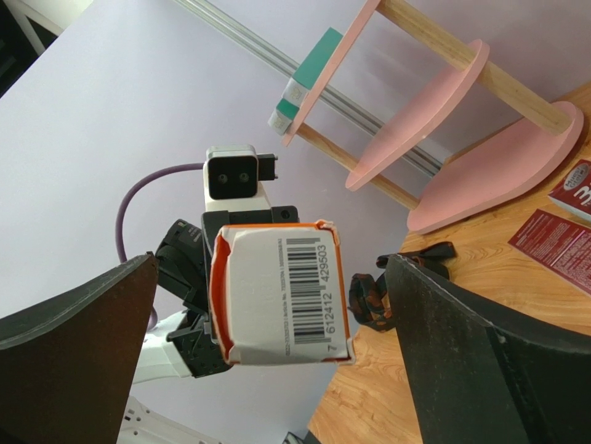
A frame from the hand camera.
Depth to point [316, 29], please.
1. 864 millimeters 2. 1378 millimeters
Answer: 1
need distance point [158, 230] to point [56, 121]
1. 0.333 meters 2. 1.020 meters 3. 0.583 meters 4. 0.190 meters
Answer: 1
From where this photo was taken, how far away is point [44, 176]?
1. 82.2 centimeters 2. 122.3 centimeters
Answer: 1
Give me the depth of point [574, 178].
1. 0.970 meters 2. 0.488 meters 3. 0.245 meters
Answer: 2
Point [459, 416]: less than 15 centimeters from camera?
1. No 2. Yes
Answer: 2
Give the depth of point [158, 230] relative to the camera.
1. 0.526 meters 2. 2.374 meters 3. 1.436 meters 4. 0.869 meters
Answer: 4
